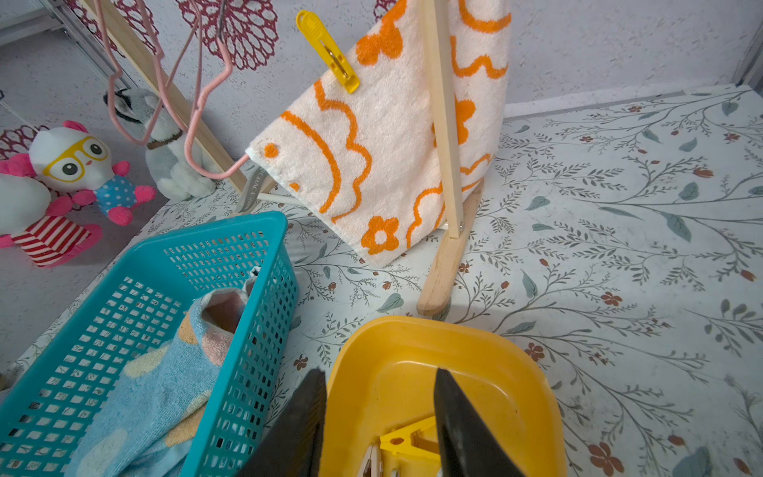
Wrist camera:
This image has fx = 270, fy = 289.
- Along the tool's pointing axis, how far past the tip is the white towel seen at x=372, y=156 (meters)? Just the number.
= 0.195
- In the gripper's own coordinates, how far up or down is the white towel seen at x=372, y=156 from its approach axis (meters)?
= up 0.036
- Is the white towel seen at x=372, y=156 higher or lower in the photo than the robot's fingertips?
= higher
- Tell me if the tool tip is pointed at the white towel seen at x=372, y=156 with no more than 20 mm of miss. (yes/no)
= no
